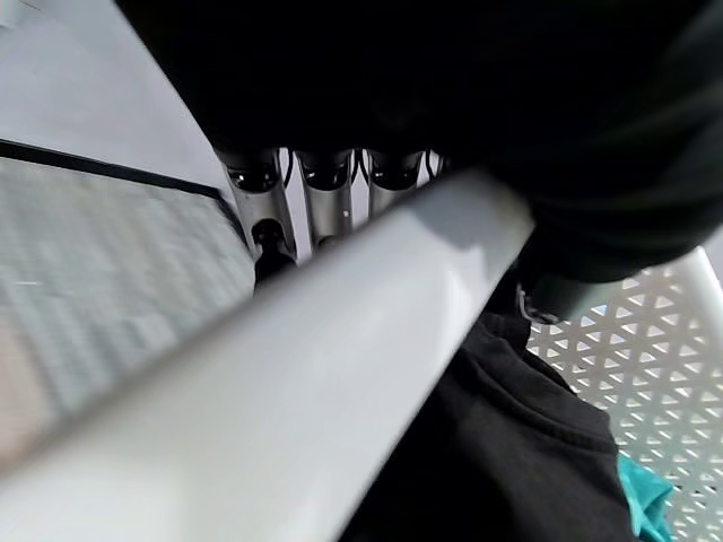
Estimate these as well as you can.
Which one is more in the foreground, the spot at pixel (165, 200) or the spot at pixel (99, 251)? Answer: It looks like the spot at pixel (99, 251) is nearer.
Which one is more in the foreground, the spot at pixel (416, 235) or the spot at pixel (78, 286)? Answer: It looks like the spot at pixel (416, 235) is nearer.
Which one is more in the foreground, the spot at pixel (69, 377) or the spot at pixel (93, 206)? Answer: It looks like the spot at pixel (69, 377) is nearer.
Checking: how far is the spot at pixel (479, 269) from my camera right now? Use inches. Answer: 2.8 inches, roughly.
